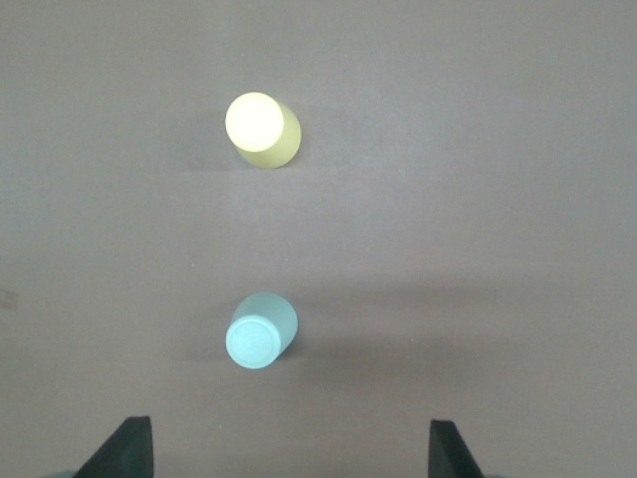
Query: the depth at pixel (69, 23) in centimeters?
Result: Around 54 cm.
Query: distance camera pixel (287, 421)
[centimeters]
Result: About 56 cm.
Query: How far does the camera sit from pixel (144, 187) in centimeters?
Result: It's roughly 55 cm from the lens.
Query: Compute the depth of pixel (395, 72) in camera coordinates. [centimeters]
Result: That's 53 cm.
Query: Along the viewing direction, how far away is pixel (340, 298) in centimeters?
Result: Around 55 cm.
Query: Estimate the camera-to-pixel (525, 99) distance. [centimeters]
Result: 52 cm from the camera.
